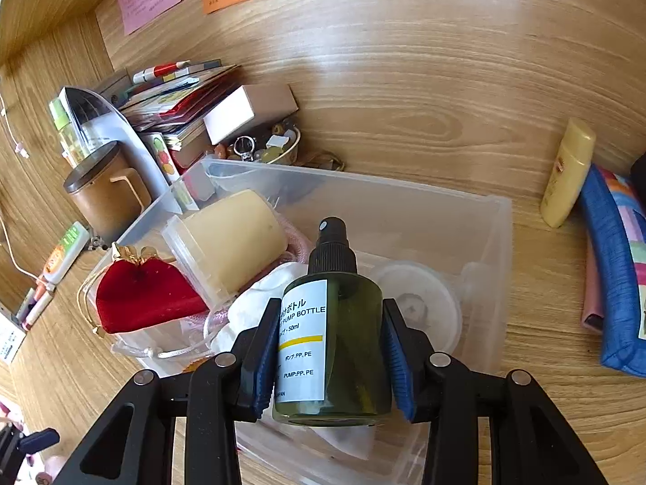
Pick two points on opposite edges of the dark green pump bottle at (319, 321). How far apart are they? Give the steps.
Real span ≈ 3.5 cm
Edge pixels: (280, 319), (380, 325)
Span in pixels = √((380 - 280)² + (325 - 319)²) = 100 px
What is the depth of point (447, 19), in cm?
16.3
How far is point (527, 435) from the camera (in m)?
0.042
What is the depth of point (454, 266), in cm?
19.1
